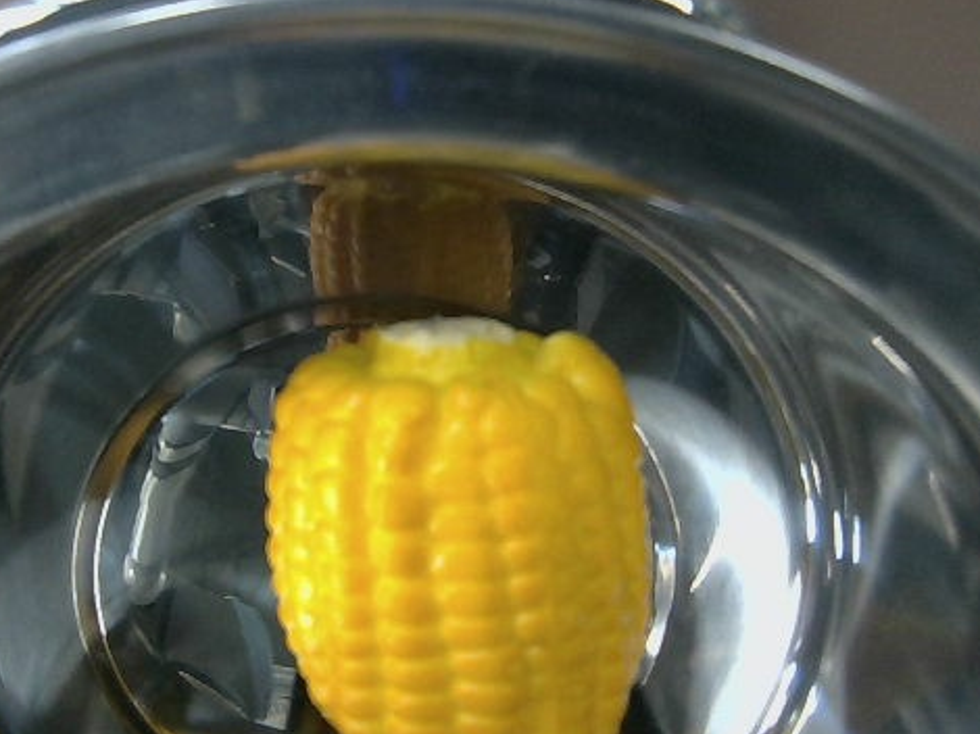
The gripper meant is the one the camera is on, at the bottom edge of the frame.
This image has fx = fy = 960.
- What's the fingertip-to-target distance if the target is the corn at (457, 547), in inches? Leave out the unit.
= 2.4
